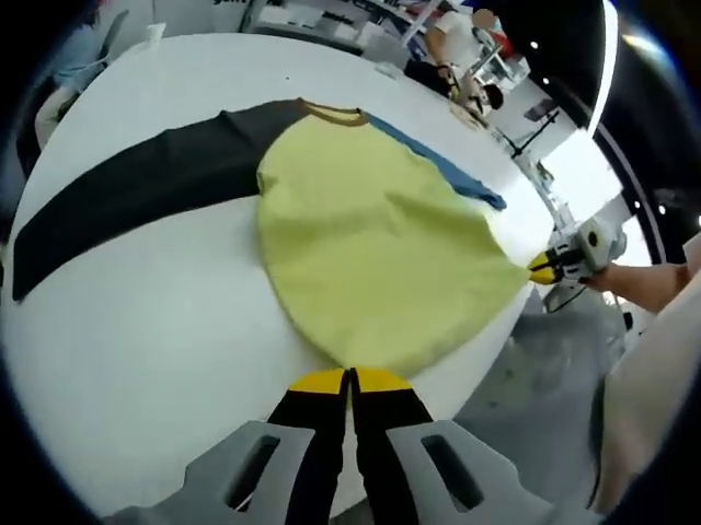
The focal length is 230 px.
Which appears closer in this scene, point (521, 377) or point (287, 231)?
point (287, 231)

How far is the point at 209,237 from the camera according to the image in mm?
154

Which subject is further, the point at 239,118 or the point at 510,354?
the point at 510,354

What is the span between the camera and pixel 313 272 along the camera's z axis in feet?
0.59

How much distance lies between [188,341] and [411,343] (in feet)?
0.54

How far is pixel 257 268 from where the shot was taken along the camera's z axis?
0.535ft

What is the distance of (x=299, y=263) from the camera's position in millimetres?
179

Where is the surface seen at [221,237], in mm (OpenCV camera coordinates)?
(-103, -19, 159)

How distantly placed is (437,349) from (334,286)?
11.1 centimetres

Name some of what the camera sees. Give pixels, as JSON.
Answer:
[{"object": "bench", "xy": [144, 317]}]

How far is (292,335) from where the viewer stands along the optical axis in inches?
6.03

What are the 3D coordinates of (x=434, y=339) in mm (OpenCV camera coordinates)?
(71, 69, 192)

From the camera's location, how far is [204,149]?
7.08 inches

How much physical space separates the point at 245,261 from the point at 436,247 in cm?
20.5

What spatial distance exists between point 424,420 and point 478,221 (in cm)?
28.4

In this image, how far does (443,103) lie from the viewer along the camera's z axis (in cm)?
102.3

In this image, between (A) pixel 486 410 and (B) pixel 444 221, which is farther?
(B) pixel 444 221

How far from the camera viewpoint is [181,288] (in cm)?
12.8
